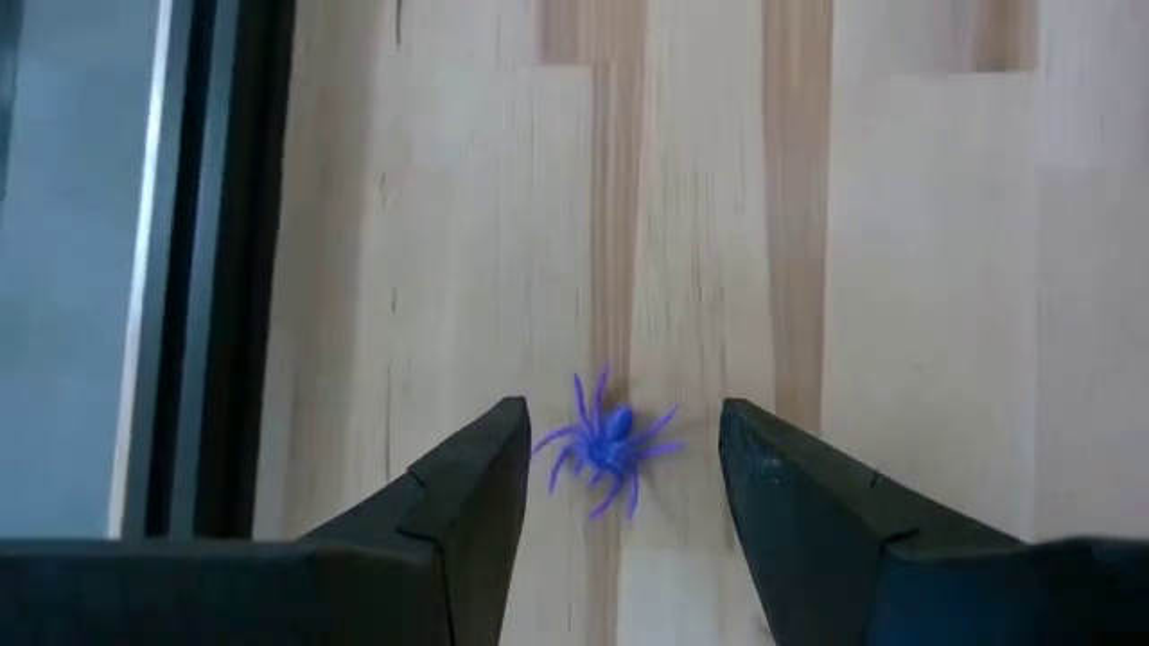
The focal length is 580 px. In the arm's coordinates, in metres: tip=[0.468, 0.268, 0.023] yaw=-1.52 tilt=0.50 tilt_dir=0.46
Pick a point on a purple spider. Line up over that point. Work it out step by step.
Purple spider: pixel (604, 445)
Going straight down, the gripper lands at: (645, 421)
Offset right in the picture ≈ -0.008 m
Offset up in the picture ≈ -0.006 m
Picture right, in the arm's axes = (cos(yaw), sin(yaw)) = (cos(-1.52), sin(-1.52)) = (0.051, -0.999)
Picture up, in the arm's axes = (-sin(yaw), cos(yaw)) = (0.999, 0.051)
Move = offset right × picture right + offset up × picture up = -0.008 × (0.051, -0.999) + (-0.006) × (0.999, 0.051) = (-0.006, 0.008) m
New position = tip + move = (0.468, 0.268) + (-0.006, 0.008) = (0.462, 0.276) m
Length of the move = √((-0.006)² + 0.008²) = 0.010 m
Lined up already (within 0.02 m)? 0.010 < 0.02, so yes
